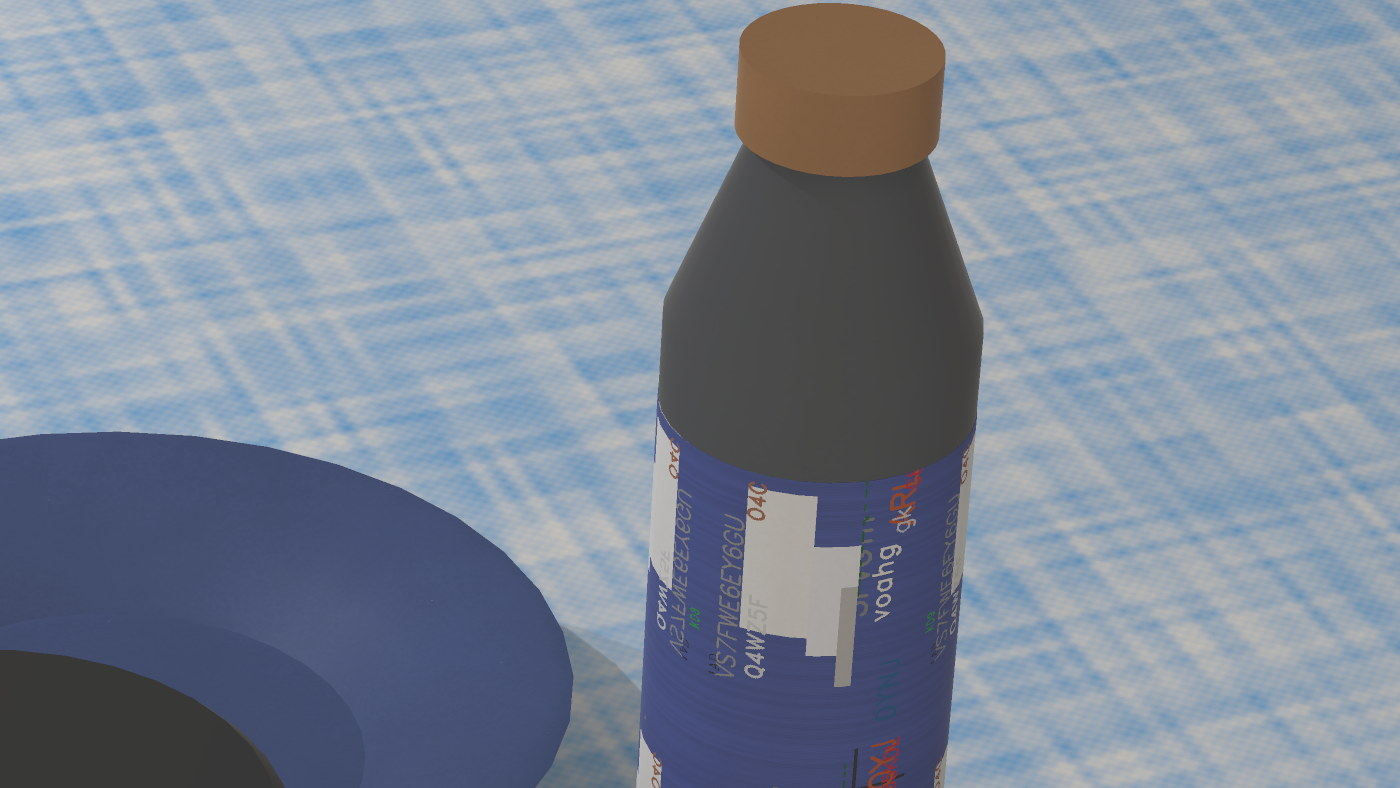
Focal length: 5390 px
[request] What is the distance between the camera and the bottle at (814, 430)?
[reply] 78.4 cm
[request] Which sits further from the lens, the point at (981, 439) or the point at (734, 516)?
[reply] The point at (981, 439)
[request] Report the point-to-point distance between the point at (1277, 685) and the bottle at (814, 430).
[reply] 15.4 cm
[request] From the camera, how far is the point at (659, 613)?
[reply] 81.7 cm
[request] Quick check: how far is the point at (981, 439) from the point at (1322, 537)?
[reply] 6.6 cm
[request] What's the depth to the point at (1322, 537)?
[reply] 94.9 cm
